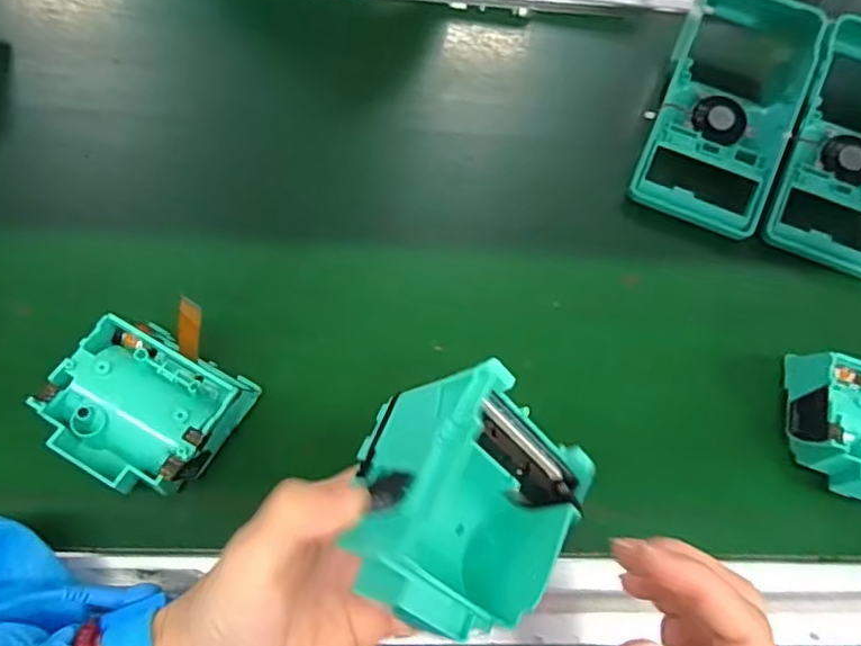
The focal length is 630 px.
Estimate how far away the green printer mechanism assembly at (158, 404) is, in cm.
29.3
